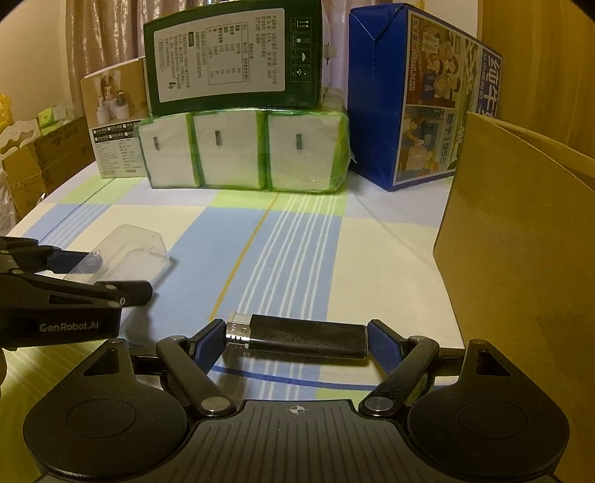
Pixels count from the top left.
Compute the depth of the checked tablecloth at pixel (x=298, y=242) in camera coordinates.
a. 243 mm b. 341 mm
a

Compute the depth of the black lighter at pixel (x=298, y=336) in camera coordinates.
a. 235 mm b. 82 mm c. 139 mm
c

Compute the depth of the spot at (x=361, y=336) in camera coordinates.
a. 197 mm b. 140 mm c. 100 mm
b

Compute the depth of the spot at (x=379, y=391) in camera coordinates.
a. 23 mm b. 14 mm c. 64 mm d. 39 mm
c

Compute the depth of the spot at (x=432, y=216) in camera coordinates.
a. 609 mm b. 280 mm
b

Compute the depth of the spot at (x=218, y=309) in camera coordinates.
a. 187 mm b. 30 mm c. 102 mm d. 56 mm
a

